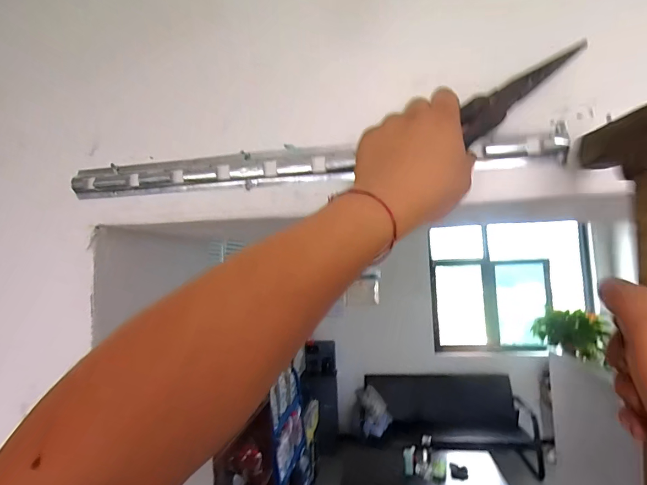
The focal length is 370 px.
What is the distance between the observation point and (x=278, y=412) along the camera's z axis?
231.5cm

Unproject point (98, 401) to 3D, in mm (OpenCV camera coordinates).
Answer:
(-108, 77, 176)

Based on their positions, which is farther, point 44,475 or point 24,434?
point 24,434

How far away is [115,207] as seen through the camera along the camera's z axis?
409mm

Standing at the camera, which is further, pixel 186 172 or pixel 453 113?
pixel 186 172

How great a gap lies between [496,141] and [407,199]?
0.161 metres

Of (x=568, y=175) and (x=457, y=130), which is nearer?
(x=457, y=130)

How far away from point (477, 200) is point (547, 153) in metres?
0.075

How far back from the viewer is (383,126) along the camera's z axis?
30.2cm

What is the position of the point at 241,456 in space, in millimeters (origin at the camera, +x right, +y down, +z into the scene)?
(-426, 1114, 1906)

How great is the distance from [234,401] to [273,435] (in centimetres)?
218.0

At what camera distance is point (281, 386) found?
245.2cm

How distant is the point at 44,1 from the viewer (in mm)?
325

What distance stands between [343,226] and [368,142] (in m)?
0.107

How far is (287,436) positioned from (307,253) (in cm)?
259.5

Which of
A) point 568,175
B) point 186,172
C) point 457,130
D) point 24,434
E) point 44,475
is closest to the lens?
point 44,475

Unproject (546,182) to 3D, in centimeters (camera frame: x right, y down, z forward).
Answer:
(20.4, -5.5, 33.5)

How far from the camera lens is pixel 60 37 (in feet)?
1.118

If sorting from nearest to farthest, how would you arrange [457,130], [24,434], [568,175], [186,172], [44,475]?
[44,475], [24,434], [457,130], [568,175], [186,172]

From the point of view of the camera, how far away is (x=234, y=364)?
19.5cm

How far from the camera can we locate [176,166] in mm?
390

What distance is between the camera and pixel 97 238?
0.411m

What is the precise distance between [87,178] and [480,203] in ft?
1.356
